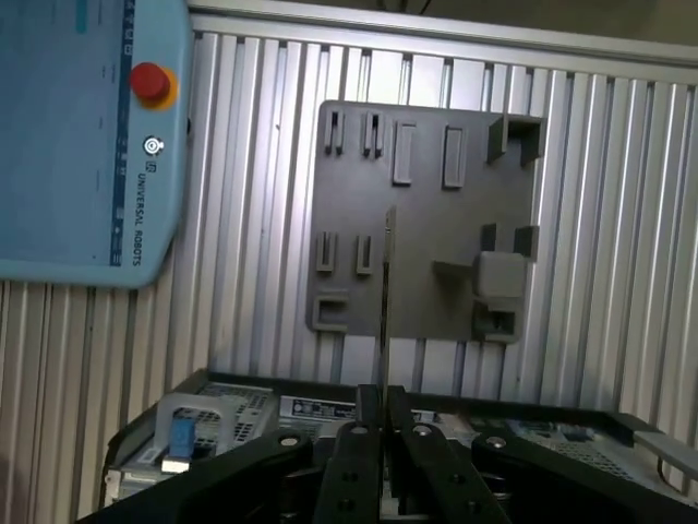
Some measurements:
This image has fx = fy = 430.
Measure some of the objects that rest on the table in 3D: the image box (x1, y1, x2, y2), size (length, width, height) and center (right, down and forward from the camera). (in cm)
- gray plastic board: [306, 102, 544, 342], [21.5, 20.2, 14.7], [6.9, -3.6, 33.9] cm

